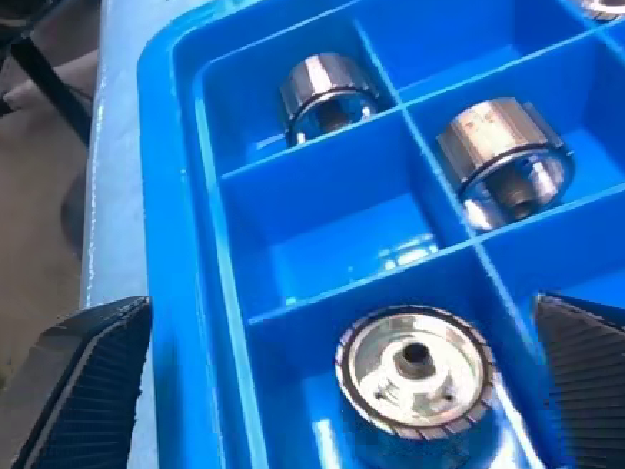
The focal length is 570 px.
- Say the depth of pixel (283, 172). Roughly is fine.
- 0.16 m, roughly.
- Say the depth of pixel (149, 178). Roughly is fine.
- 0.15 m, roughly.
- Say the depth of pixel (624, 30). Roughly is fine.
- 0.16 m, roughly.
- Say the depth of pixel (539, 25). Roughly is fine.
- 0.18 m, roughly.
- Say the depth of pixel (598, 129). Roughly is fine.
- 0.17 m, roughly.
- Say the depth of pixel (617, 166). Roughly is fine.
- 0.17 m, roughly.
